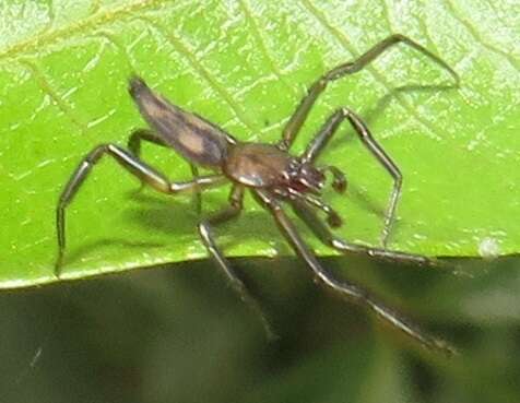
distance from camera to the spider seen at (264, 181)?
Options: 9.7 cm | 4.5 cm | 2.1 cm | 1.0 cm
-> 9.7 cm
